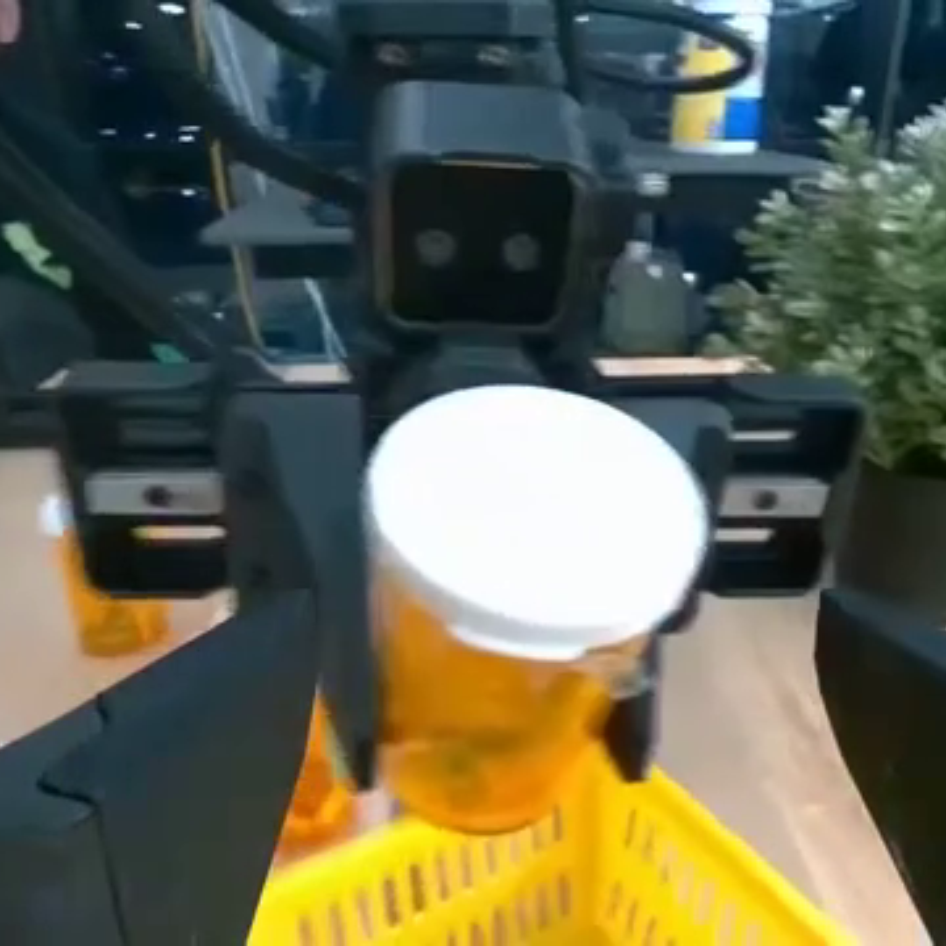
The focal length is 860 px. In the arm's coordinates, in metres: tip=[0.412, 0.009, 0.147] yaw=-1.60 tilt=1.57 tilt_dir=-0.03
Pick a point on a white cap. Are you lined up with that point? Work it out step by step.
White cap: pixel (540, 526)
Spot straight below the gripper: (582, 619)
Offset right in the image ≈ -0.005 m
Offset up in the image ≈ 0.005 m
Image right, in the arm's axes = (cos(yaw), sin(yaw)) = (cos(-1.60), sin(-1.60)) = (-0.029, -1.000)
Image up, in the arm's axes = (-sin(yaw), cos(yaw)) = (1.000, -0.029)
Move = offset right × image right + offset up × image up = -0.005 × (-0.029, -1.000) + 0.005 × (1.000, -0.029) = (0.005, 0.005) m
New position = tip + move = (0.412, 0.009) + (0.005, 0.005) = (0.417, 0.014) m
Distance to move = √(0.005² + 0.005²) = 0.007 m
Lined up (within 0.02 m)? 0.007 < 0.02, so yes
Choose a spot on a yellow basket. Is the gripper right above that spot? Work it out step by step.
Yellow basket: pixel (626, 871)
Spot straight below the gripper: (582, 619)
Offset right in the image ≈ 0.021 m
Offset up in the image ≈ 0.079 m (as if seen from straight overhead; perspective puts the point's pixel below the landing spot)
Image right, in the arm's axes = (cos(yaw), sin(yaw)) = (cos(-1.60), sin(-1.60)) = (-0.029, -1.000)
Image up, in the arm's axes = (-sin(yaw), cos(yaw)) = (1.000, -0.029)
Move = offset right × image right + offset up × image up = 0.021 × (-0.029, -1.000) + 0.079 × (1.000, -0.029) = (0.078, -0.023) m
New position = tip + move = (0.412, 0.009) + (0.078, -0.023) = (0.490, -0.014) m
Distance to move = √(0.078² + (-0.023)²) = 0.081 m
Lined up (within 0.02 m)? 0.081 ≥ 0.02, so no
